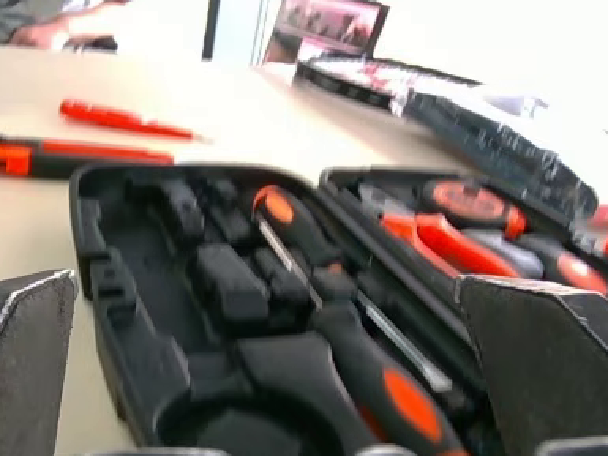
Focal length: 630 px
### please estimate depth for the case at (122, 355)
I'd estimate 8.0 in.

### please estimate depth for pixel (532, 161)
I'd estimate 20.1 in.

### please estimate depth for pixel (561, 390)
I'd estimate 3.1 in.

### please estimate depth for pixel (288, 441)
I'd estimate 7.7 in.

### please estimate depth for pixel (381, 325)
I'd estimate 10.4 in.

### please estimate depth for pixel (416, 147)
I'd estimate 24.3 in.

